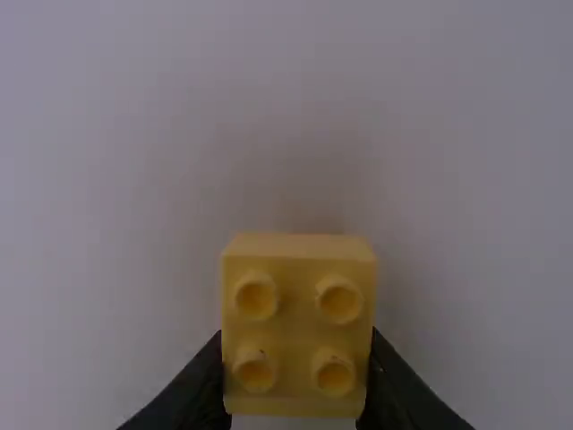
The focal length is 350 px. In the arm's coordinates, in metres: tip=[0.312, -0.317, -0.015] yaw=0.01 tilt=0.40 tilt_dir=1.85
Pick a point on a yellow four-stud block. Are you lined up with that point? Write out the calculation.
Yellow four-stud block: at (297, 332)
Where the gripper would land: (295, 345)
Offset right in the picture ≈ 0.003 m
Offset up in the picture ≈ 0.012 m
Picture right, in the arm's axes = (cos(yaw), sin(yaw)) = (cos(0.01), sin(0.01)) = (1.000, 0.010)
Picture up, in the arm's axes = (-sin(yaw), cos(yaw)) = (-0.010, 1.000)
Move = offset right × picture right + offset up × picture up = 0.003 × (1.000, 0.010) + 0.012 × (-0.010, 1.000) = (0.003, 0.012) m
Goal = tip + move = (0.312, -0.317) + (0.003, 0.012) = (0.315, -0.305) m
Distance to move = √(0.003² + 0.012²) = 0.012 m
Lined up (within 0.02 m)? 0.012 < 0.02, so yes
